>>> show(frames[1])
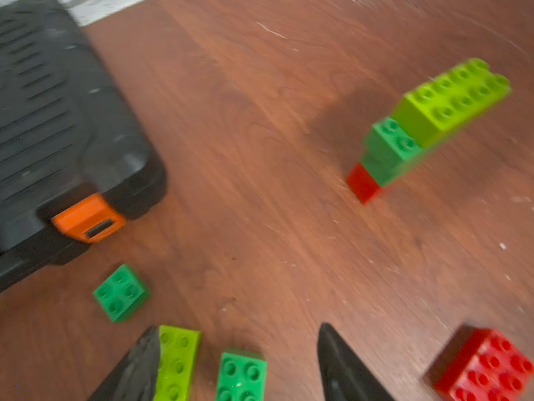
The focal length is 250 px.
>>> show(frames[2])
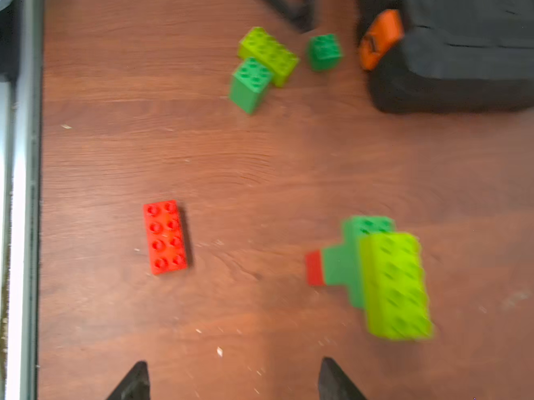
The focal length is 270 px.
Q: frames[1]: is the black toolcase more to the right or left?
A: Left
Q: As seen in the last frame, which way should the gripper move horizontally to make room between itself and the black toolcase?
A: Left
